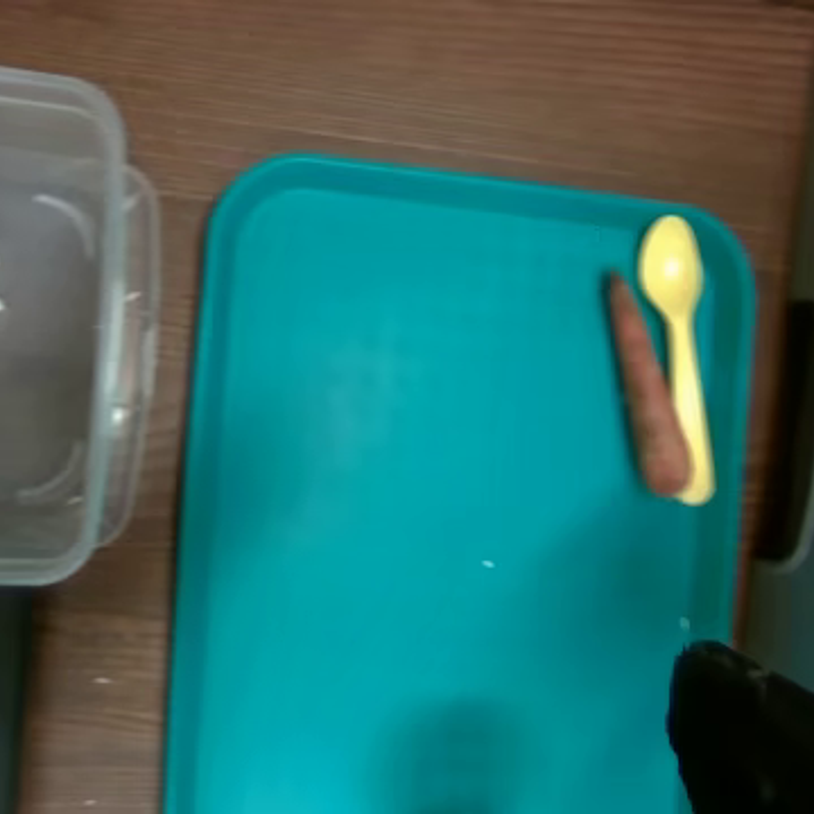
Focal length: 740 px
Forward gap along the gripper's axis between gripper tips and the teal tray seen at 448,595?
238 mm

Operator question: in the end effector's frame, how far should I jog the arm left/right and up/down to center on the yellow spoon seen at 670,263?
190 mm to the right; 33 mm down

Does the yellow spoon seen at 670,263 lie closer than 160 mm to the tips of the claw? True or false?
False

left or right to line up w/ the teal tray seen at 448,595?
Right

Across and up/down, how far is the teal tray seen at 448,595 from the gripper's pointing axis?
67 mm to the right; 191 mm down

